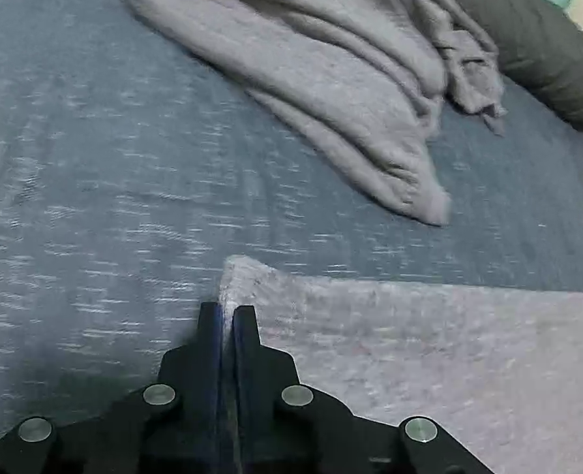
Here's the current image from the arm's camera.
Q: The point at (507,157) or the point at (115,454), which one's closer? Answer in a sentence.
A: Pretty sure it's the point at (115,454).
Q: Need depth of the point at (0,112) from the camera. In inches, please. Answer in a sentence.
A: The point at (0,112) sits about 6.5 inches away.
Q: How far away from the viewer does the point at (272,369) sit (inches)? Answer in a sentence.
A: I'd estimate 3.8 inches.
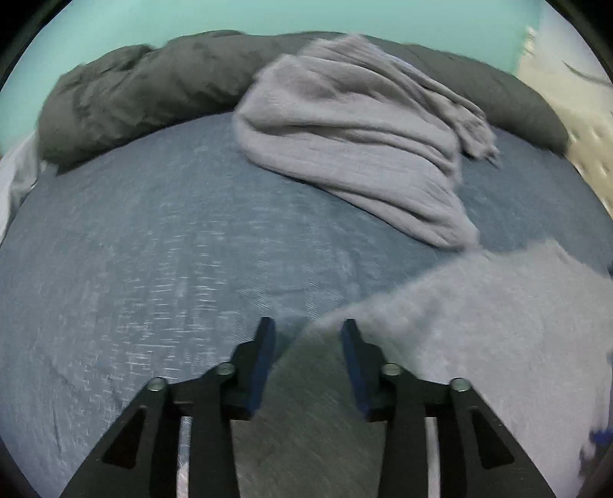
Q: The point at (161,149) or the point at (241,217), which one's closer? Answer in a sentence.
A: Pretty sure it's the point at (241,217).
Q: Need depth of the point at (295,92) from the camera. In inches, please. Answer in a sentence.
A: The point at (295,92) sits about 9.1 inches away.
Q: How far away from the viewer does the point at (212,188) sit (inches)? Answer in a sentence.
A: I'd estimate 9.7 inches.
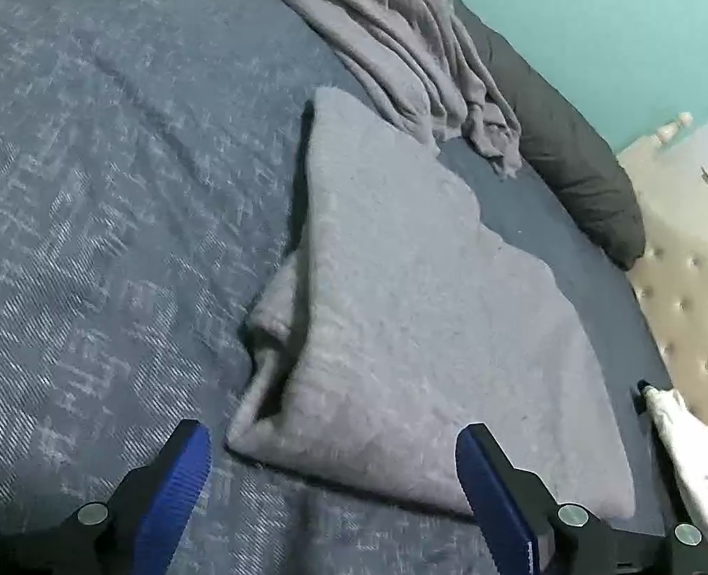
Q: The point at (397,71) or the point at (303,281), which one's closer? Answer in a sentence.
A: Pretty sure it's the point at (303,281).
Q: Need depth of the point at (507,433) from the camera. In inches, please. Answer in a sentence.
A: The point at (507,433) sits about 10.1 inches away.
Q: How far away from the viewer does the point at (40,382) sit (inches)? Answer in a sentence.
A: I'd estimate 4.3 inches.
